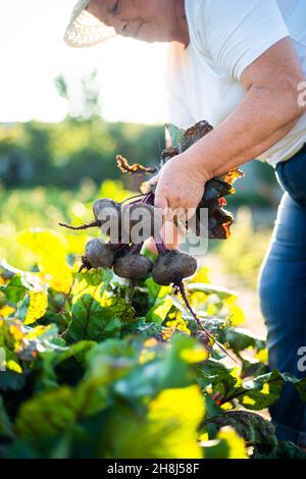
<question>What gripper opening do I need for the beetroot at (173, 267) (m)? Format: JSON</question>
<answer>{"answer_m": 0.08}</answer>
<question>From this vantage point, how far off is the bunch of beetroot at (151, 227) (m)? Format: JSON</question>
<answer>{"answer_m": 1.54}</answer>
